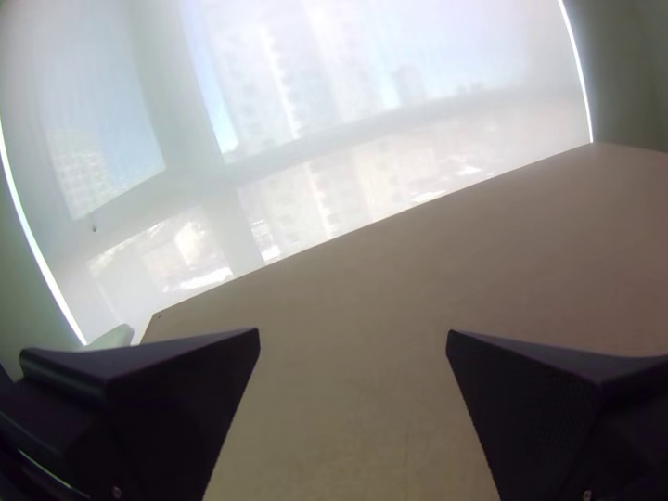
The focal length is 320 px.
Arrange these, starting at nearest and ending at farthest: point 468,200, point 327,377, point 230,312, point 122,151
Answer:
point 327,377
point 230,312
point 468,200
point 122,151

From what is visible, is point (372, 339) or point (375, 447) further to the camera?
point (372, 339)

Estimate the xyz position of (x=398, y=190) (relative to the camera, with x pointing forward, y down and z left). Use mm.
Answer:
(809, -156, -166)

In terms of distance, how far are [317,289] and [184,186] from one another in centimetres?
48.8

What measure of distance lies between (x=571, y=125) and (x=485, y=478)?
48.80 inches

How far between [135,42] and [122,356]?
0.814 m

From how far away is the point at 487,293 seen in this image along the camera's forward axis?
26.2 centimetres

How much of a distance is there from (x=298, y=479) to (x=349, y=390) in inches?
3.06

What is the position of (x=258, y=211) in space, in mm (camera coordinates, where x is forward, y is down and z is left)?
(739, -91, 179)

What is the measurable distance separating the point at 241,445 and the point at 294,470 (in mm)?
50

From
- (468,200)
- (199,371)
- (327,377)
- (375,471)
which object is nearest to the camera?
(199,371)

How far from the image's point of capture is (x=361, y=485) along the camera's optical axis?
146 millimetres

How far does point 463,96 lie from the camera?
759mm

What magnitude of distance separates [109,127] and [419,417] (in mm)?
809

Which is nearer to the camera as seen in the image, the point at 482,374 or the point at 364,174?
the point at 482,374

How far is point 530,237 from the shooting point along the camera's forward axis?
0.316m

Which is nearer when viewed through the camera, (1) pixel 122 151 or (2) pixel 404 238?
(2) pixel 404 238

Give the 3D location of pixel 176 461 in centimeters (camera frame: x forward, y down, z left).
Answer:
(5.4, 4.7, 3.6)

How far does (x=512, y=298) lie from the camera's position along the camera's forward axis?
244mm

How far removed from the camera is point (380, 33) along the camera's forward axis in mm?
655

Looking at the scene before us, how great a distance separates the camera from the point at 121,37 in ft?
1.658

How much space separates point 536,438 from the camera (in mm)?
52

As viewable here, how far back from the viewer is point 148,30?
0.522 meters
